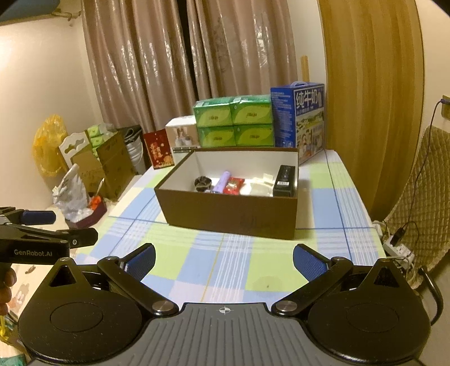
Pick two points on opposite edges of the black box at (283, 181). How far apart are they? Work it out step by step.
Real span ≈ 5.0 cm
Edge pixels: (275, 181), (295, 181)
Apparent span = 295 − 275 = 20 px
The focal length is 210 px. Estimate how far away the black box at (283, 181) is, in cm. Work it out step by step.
Depth = focal length × real span ÷ apparent span = 210 × 5.0 ÷ 20 = 52.5 cm
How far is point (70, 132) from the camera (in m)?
1.556
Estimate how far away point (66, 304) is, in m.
0.046
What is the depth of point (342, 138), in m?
0.747
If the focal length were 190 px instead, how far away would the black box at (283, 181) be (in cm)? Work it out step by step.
Depth = focal length × real span ÷ apparent span = 190 × 5.0 ÷ 20 = 47.5 cm
